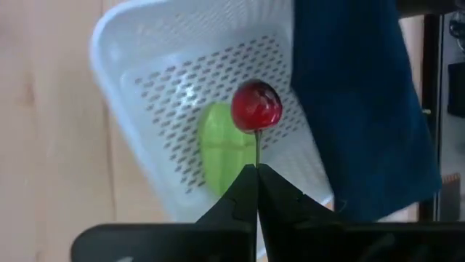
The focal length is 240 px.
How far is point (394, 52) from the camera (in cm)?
16.6
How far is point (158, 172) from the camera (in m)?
0.190
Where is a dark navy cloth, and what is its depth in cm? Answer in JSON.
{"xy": [352, 84], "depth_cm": 17.0}
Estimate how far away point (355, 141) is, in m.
0.170
